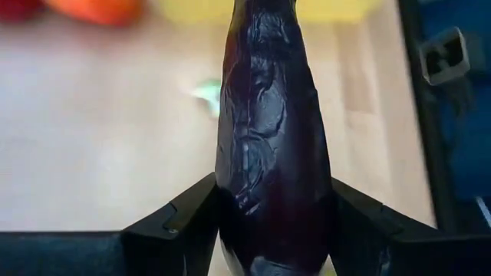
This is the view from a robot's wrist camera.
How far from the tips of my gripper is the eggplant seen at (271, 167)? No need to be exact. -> 3 centimeters
